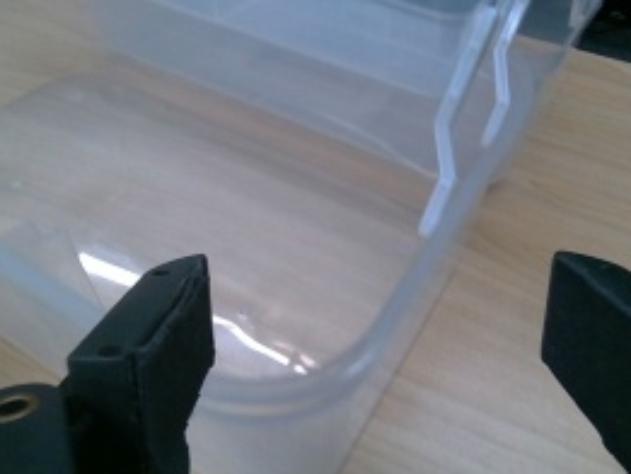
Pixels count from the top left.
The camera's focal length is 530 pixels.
Point column 615, row 245 is at a depth of 11.2 in.
In camera coordinates, point column 600, row 199 has a depth of 12.2 in.
Between point column 620, row 392 and point column 293, row 201, the one more in the foreground is point column 620, row 392.
The z-distance from the camera to point column 620, row 88 is 15.4 in.
The distance between the lens and point column 1, row 305 is 8.0 in.
The range from the camera to point column 595, row 180 is 12.6 in.
